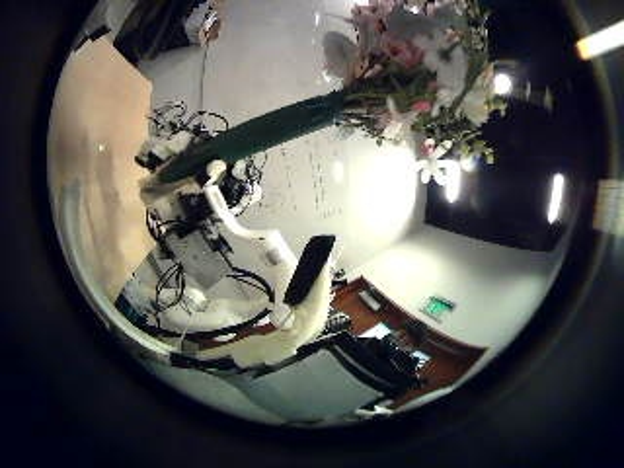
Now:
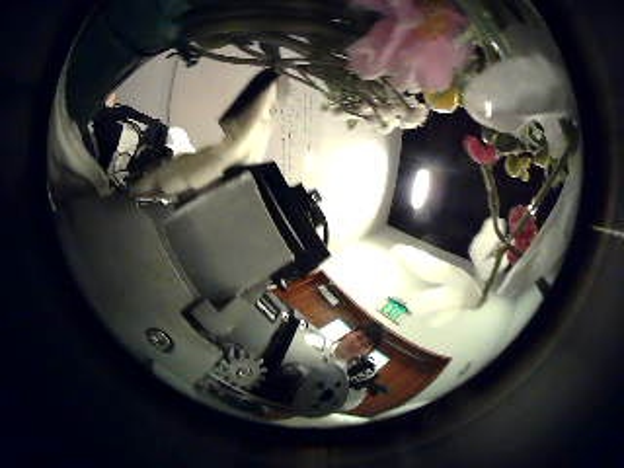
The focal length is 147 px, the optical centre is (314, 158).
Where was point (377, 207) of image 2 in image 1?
[410, 210]
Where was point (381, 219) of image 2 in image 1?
[416, 219]
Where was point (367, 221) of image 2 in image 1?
[401, 224]
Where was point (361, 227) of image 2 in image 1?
[396, 231]
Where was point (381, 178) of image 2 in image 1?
[411, 177]
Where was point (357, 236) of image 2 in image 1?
[393, 240]
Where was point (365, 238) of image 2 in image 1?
[402, 240]
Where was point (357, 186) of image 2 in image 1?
[388, 188]
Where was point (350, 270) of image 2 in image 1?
[389, 274]
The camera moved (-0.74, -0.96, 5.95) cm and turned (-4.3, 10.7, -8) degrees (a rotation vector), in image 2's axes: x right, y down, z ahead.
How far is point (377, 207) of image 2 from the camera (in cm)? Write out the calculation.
Same point in image 1: (410, 210)
Lens distortion: too large to triangulate
Depth by eye ≈ 211.0 cm
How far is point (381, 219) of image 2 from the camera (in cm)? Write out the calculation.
Same point in image 1: (416, 219)
Lens distortion: too large to triangulate
Depth by eye ≈ 225.7 cm
